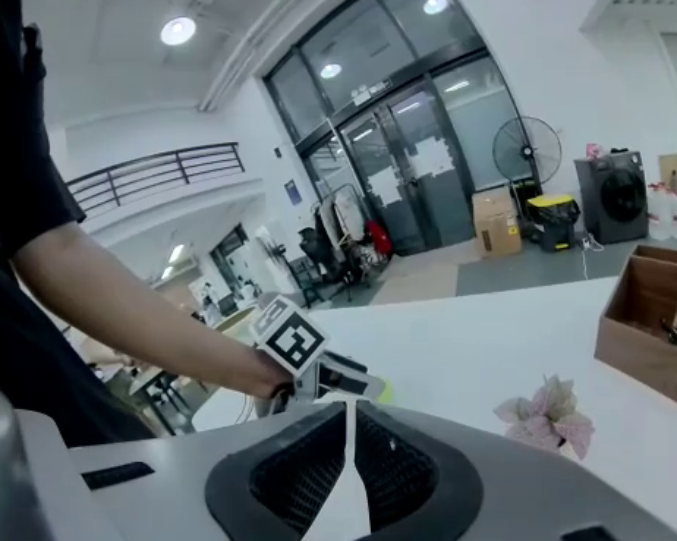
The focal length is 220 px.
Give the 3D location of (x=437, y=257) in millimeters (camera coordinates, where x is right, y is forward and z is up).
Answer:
(1432, 3050, 211)

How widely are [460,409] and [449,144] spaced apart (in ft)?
11.274

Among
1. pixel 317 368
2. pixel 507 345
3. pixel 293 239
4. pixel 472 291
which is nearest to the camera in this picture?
pixel 317 368

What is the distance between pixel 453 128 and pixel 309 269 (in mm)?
3562

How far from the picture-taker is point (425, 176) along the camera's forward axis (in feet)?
10.145

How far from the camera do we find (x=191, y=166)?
3710mm

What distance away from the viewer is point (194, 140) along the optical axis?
12.545 ft

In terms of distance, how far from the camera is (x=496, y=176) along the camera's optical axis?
2530 millimetres

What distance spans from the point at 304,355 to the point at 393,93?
12.554 feet

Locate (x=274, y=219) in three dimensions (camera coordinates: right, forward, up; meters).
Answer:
(-1.386, 4.756, 1.129)

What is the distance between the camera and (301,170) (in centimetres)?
407.7

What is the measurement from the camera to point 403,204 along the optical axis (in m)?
3.464

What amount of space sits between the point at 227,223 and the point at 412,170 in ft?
14.058

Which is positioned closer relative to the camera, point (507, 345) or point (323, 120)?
point (507, 345)

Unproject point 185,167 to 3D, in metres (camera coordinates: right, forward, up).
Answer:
(-2.871, 3.619, 1.979)

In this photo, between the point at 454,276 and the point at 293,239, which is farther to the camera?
the point at 293,239

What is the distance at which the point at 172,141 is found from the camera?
11.439 ft

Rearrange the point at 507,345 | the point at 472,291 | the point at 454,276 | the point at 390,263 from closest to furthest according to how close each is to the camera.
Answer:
1. the point at 507,345
2. the point at 472,291
3. the point at 454,276
4. the point at 390,263

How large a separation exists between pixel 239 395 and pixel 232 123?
18.383 ft

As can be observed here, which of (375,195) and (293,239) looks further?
(293,239)

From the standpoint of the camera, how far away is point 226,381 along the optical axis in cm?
23.4

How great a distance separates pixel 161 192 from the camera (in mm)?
3010

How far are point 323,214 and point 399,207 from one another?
4.144 feet
